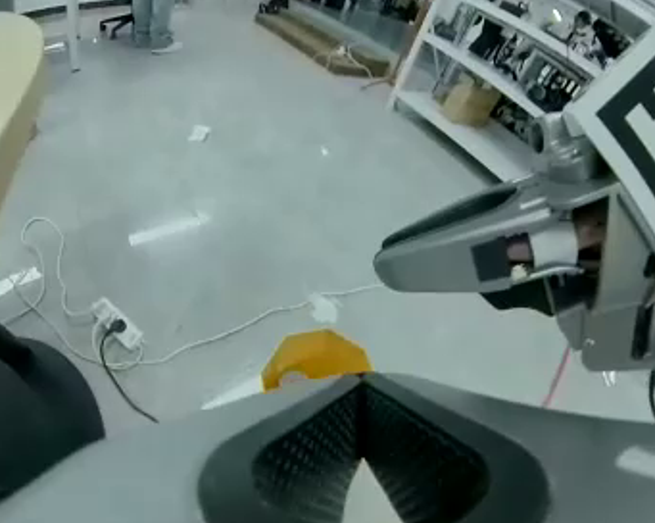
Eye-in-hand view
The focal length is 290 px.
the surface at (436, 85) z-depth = 216.5 cm
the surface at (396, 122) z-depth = 202.0 cm
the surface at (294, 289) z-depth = 96.4 cm
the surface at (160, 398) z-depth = 66.6 cm
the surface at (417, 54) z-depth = 175.8 cm
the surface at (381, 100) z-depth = 222.0 cm
